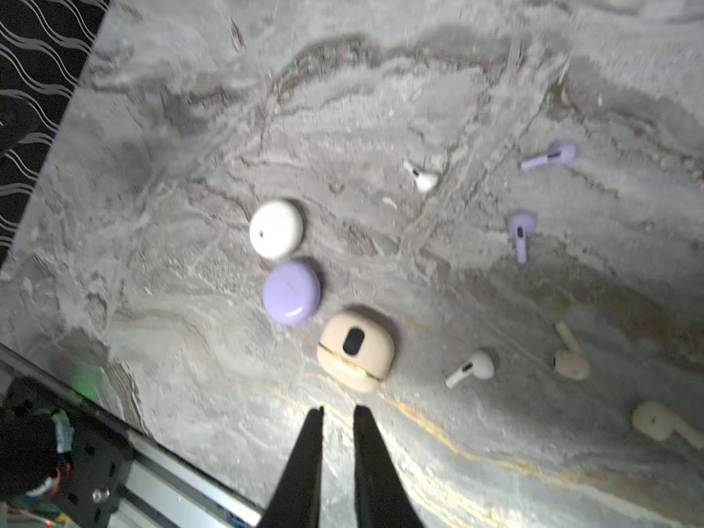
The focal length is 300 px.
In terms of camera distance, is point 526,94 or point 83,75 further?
point 83,75

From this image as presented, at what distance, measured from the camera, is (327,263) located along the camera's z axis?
251 millimetres

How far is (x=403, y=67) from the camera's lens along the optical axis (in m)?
0.266

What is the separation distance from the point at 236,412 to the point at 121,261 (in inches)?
8.59

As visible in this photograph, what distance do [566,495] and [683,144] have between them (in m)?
0.215

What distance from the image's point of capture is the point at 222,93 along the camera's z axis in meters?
0.328

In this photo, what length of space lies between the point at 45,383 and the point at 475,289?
456 mm

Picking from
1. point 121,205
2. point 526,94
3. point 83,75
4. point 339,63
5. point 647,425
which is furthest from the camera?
point 83,75

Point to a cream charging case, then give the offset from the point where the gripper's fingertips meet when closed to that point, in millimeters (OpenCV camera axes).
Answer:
(355, 351), offset (7, 9, 112)

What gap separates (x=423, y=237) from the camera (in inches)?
9.13

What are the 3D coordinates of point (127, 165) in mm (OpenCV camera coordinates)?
(-281, -116, 353)

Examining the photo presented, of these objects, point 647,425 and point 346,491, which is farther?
point 346,491

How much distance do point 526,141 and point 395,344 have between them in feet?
0.564

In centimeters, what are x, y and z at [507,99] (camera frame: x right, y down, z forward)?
(12.1, -12.1, 23.4)

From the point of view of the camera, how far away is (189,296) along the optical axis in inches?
11.24

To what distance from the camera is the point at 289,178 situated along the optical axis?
0.914 feet

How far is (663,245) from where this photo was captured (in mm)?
189

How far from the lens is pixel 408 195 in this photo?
0.242m
